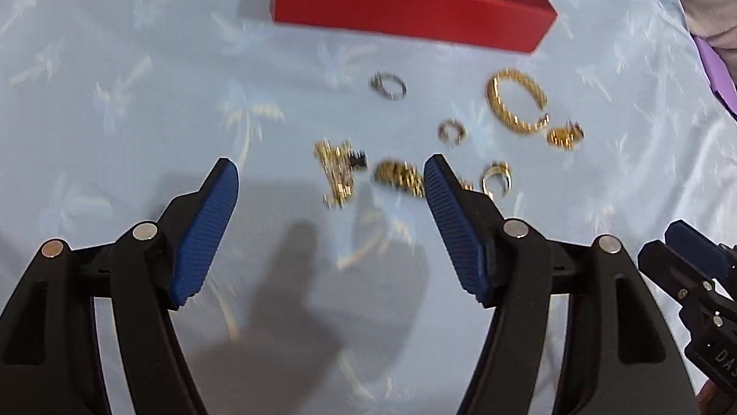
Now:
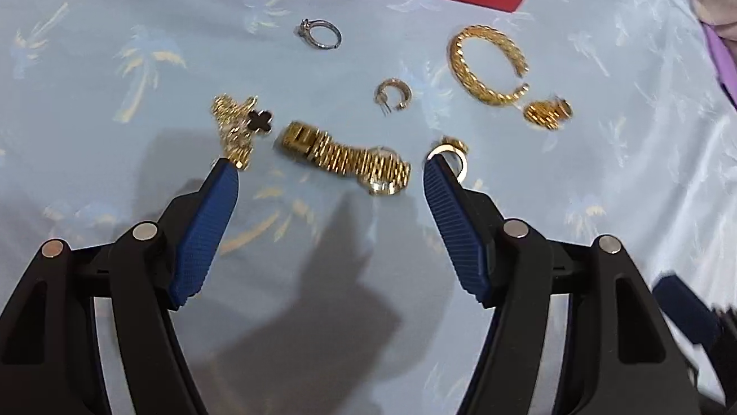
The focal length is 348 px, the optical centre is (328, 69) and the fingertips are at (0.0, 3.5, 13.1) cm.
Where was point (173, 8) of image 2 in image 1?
[259, 66]
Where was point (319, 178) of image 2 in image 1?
[408, 202]
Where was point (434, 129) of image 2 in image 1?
[484, 157]
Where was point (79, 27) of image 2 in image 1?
[166, 82]
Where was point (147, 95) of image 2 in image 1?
[253, 145]
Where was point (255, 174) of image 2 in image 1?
[358, 203]
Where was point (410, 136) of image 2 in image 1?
[468, 165]
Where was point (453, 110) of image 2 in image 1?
[495, 141]
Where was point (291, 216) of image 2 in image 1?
[391, 234]
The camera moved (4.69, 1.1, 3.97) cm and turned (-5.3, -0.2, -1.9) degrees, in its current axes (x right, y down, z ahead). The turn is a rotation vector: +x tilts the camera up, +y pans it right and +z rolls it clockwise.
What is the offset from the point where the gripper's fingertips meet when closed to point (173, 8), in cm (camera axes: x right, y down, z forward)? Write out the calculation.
Same point in image 1: (259, 66)
Lens distortion: too large to triangulate
Estimated depth ≈ 19.1 cm
Right of the camera ≈ -9.3 cm
Down from the camera ≈ -3.6 cm
From the fingertips = (right, down, depth) - fingertips = (-9.3, -3.6, 19.1) - (0.0, 3.5, 13.1) = (-9.3, -7.1, 6.0) cm
Between the fingers? no
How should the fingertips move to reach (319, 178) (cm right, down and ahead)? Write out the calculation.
Same point in image 1: (408, 202)
Lens distortion: too large to triangulate
Estimated depth ≈ 14.8 cm
Right of the camera ≈ -0.4 cm
Down from the camera ≈ 4.8 cm
From the fingertips = (right, down, depth) - fingertips = (-0.4, 4.8, 14.8) - (0.0, 3.5, 13.1) = (-0.4, 1.3, 1.7) cm
Between the fingers? maybe
